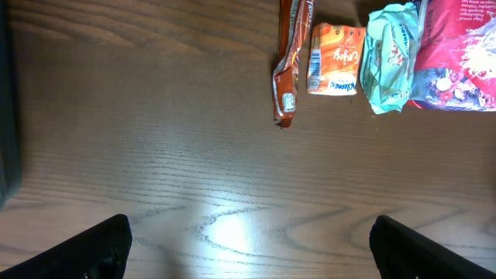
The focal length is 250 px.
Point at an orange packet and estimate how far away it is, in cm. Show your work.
Position in the image: (336, 39)
Opposite edges: (331, 94), (339, 26)
Apparent size = sqrt((339 - 331)^2 + (94 - 26)^2) = 68 px
True size ≈ 7.0 cm
Depth = focal length * true size / apparent size = 250 * 7.0 / 68 = 25.7 cm
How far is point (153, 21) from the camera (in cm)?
26.2
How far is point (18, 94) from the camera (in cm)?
25.9
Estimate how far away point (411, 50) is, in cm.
26.3
